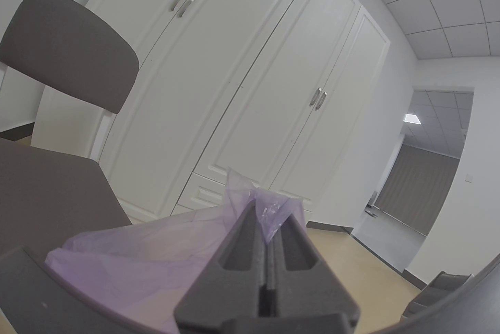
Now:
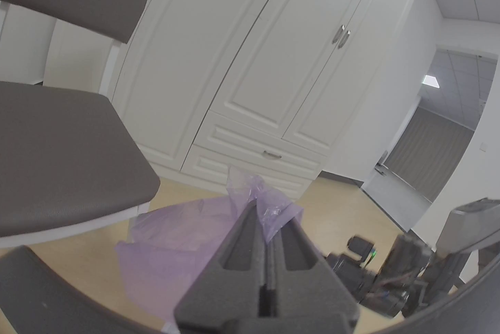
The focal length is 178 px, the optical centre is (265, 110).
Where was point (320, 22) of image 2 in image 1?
[298, 87]
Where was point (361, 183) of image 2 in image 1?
[351, 229]
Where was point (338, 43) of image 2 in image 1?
[315, 105]
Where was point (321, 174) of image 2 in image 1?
[308, 224]
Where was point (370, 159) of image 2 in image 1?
[358, 202]
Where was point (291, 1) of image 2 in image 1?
[271, 69]
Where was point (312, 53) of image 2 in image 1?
[291, 116]
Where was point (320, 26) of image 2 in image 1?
[298, 90]
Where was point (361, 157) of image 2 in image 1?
[349, 202]
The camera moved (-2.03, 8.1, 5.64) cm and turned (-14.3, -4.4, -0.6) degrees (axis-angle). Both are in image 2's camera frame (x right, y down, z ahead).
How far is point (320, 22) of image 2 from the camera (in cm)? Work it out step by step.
In image 1: (298, 87)
Lens distortion: too large to triangulate
Depth by eye: about 75.1 cm
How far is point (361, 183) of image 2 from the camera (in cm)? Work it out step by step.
In image 1: (351, 229)
Lens distortion: too large to triangulate
Depth by eye: about 231.7 cm
